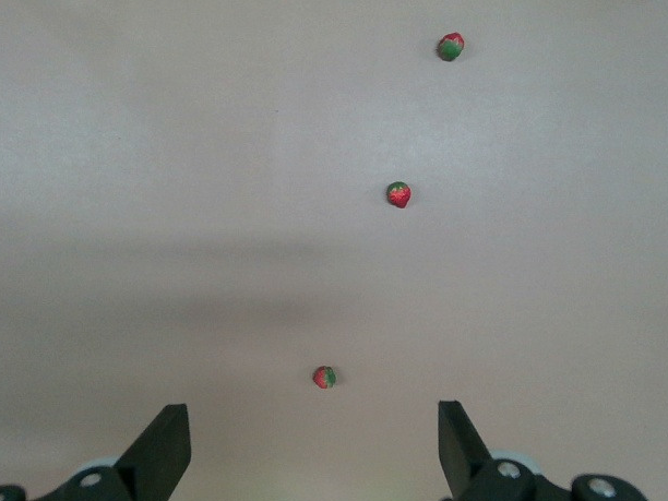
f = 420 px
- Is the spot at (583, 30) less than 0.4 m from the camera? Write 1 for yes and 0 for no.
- 0
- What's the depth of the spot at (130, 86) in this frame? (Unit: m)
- roughly 0.608 m
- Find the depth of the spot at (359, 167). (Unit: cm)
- roughly 61.3 cm
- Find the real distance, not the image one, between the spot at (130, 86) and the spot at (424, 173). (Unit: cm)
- roughly 43.9 cm
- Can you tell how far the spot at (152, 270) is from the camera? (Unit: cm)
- roughly 65.2 cm
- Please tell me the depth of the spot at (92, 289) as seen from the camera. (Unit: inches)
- roughly 26.0 in
